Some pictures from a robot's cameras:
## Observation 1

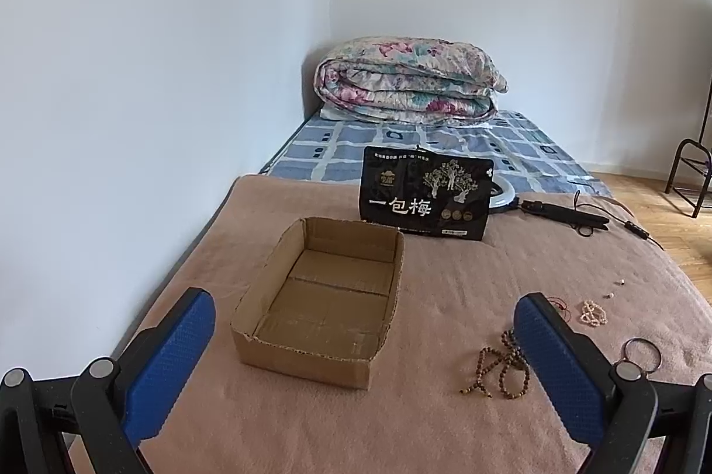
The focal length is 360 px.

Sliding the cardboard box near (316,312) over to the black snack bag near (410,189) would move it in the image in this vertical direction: up.
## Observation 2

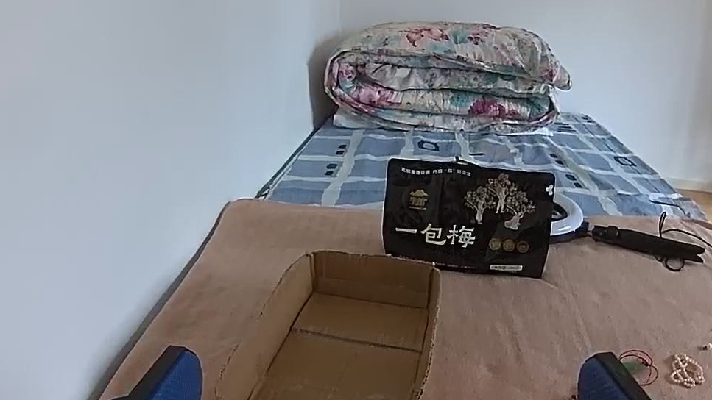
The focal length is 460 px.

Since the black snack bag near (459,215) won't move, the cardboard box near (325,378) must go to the right in the image to meet it.
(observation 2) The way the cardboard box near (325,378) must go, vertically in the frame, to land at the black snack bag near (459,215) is up.
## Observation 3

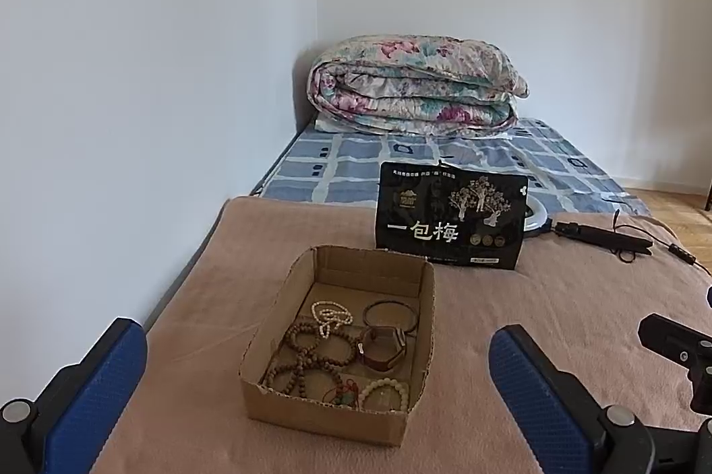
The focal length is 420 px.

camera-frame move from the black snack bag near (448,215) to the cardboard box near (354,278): 14.8 centimetres left, 8.6 centimetres down and 4.7 centimetres back
